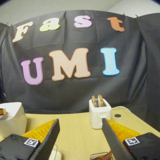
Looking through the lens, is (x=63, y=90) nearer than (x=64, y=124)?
No

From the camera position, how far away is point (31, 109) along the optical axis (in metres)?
0.803

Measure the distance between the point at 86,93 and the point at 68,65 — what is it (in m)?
0.344

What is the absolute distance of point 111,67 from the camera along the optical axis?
793 mm

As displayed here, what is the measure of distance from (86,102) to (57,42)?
731 millimetres

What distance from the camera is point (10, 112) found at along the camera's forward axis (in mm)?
447

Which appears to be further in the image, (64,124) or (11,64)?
(11,64)

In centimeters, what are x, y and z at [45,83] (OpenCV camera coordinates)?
(-34.0, 3.0, 79.1)

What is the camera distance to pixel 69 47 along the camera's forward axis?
2.534 feet

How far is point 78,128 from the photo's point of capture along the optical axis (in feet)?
1.572

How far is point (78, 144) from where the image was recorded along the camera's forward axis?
32.7 centimetres

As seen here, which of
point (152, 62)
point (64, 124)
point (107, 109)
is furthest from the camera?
point (152, 62)

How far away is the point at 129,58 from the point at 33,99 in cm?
113.5

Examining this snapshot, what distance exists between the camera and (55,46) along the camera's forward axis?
0.760 m

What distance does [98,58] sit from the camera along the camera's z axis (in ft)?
2.598

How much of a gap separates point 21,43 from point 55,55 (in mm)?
503

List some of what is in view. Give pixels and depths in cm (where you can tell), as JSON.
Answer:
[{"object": "wooden table", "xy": [76, 137], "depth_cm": 39.4}, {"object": "pale rounded container", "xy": [54, 158]}, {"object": "cream toaster", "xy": [100, 114], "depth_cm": 44.1}, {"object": "clear chopstick holder", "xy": [93, 156]}, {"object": "cooker", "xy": [10, 119]}]

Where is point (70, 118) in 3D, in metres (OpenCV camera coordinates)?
(-0.077, 0.349, 0.623)
